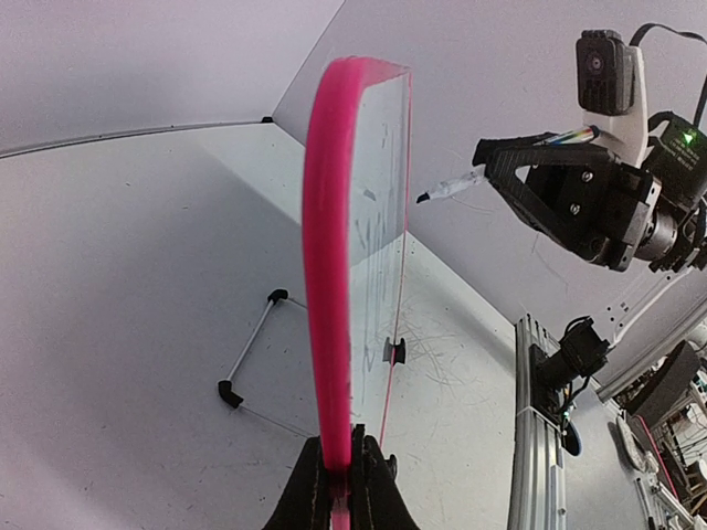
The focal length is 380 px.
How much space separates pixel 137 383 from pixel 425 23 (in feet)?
2.522

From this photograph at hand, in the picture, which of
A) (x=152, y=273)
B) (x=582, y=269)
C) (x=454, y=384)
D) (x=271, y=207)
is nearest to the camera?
(x=152, y=273)

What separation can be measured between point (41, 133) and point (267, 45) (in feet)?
1.439

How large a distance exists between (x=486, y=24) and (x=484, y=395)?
67.0 cm

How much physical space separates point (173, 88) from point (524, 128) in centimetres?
63.9

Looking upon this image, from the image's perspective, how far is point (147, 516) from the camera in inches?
7.17

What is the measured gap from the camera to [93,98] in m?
0.400

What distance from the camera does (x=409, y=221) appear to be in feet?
2.615

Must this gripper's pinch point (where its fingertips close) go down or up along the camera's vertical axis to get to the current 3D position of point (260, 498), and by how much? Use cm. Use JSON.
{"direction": "down", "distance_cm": 12.8}

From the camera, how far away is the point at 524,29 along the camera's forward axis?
22.79 inches

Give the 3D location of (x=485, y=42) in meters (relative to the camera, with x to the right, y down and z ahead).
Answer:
(0.277, -0.422, 0.618)

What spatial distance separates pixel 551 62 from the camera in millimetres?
581

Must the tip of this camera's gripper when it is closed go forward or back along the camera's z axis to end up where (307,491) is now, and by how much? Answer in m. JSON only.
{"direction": "back", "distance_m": 0.027}

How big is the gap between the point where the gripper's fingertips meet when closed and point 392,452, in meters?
0.286

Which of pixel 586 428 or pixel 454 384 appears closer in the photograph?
pixel 454 384

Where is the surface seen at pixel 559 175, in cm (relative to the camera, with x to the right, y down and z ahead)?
(13.4, -5.2, 20.5)

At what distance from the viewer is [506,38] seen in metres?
0.600

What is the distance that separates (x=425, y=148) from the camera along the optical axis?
74.1 cm

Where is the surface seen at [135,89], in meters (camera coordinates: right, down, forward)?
(-0.307, -0.247, 0.457)

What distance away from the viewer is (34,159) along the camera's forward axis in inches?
12.97

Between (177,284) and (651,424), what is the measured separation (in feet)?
4.733

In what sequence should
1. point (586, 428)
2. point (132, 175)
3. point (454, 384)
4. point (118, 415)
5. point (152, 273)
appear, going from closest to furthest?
1. point (118, 415)
2. point (152, 273)
3. point (132, 175)
4. point (454, 384)
5. point (586, 428)

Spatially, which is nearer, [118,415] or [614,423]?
[118,415]

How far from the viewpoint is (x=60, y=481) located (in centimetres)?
16.2

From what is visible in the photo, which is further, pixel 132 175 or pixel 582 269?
pixel 582 269

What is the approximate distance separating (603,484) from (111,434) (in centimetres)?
74.7

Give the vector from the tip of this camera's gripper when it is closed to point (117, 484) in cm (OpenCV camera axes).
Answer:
(-15.0, 9.8, 9.3)
